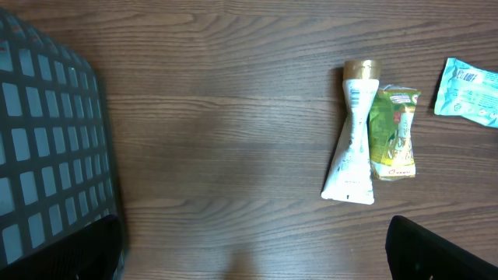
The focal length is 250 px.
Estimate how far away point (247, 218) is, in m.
0.406
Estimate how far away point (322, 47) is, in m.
0.385
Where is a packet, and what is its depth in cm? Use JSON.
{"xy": [394, 101], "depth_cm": 33.4}
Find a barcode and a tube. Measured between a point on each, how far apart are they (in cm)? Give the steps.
Barcode: at (355, 92), depth ≈ 33.9 cm
Tube: at (348, 183), depth ≈ 37.6 cm
Offset in the image plane ≈ 12.9 cm
Depth offset = 37.6 − 33.9 = 3.7 cm
Straight-line distance = √(offset in the image plane² + depth offset²) = √(12.9² + 3.7²) = 13.4 cm
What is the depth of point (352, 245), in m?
0.410
